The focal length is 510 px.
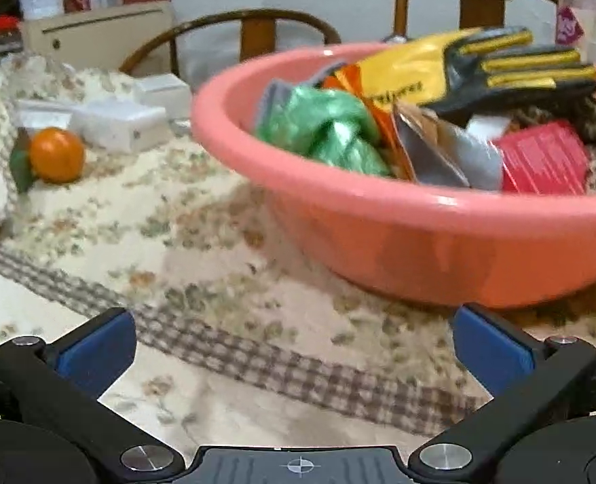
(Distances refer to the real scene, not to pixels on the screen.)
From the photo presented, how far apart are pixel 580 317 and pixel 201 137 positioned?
0.760 feet

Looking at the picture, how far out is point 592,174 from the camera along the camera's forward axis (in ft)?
0.875

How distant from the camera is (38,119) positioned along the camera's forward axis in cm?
48.6

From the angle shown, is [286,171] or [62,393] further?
[286,171]

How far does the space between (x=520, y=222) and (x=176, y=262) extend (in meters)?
0.224

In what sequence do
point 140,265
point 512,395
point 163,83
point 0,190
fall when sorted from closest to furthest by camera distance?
point 512,395 < point 140,265 < point 0,190 < point 163,83

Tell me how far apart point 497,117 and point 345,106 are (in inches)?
4.33

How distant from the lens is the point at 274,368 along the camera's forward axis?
0.782ft

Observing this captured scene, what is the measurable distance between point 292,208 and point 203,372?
0.299ft

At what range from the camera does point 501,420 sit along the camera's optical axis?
0.071m

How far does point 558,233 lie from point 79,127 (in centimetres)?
54.0

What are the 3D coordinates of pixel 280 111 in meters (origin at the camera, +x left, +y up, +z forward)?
(0.010, 0.075, 0.288)

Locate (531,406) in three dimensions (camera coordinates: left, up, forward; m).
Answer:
(-0.038, -0.028, 0.073)

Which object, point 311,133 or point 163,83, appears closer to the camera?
point 311,133

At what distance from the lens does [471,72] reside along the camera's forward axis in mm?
322

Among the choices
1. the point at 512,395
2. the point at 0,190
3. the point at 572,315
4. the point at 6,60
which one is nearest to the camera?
the point at 512,395

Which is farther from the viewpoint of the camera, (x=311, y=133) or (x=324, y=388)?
(x=311, y=133)

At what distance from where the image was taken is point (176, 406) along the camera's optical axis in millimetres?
216

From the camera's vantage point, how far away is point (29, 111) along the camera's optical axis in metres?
0.501

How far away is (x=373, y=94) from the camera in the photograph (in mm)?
335

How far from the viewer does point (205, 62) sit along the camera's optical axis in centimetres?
159.6

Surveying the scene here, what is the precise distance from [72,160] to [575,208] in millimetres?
429

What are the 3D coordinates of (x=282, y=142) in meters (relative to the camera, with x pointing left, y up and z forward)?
(0.008, 0.054, 0.271)
